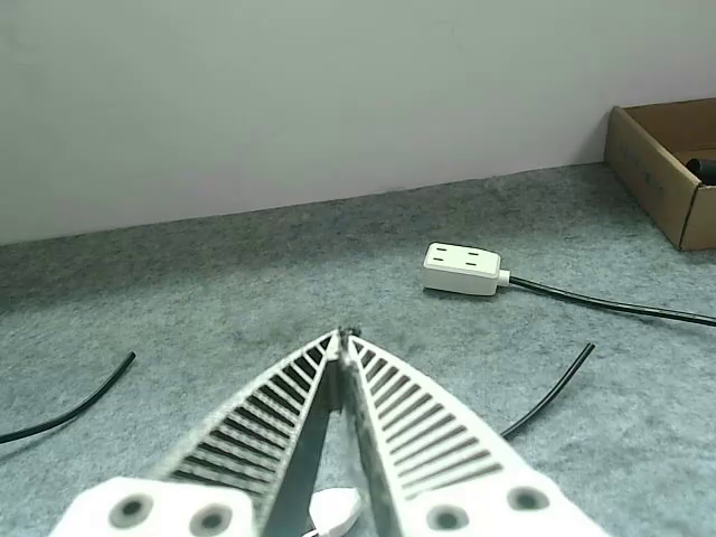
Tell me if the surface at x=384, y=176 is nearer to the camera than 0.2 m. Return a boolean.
false
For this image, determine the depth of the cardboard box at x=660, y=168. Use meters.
0.361 m
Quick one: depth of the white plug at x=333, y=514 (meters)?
0.214 m
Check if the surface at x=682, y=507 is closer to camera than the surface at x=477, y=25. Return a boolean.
true
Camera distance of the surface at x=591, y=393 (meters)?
0.260 m
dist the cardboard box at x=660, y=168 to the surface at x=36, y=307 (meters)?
0.477 m
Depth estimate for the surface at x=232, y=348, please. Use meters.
0.325 m
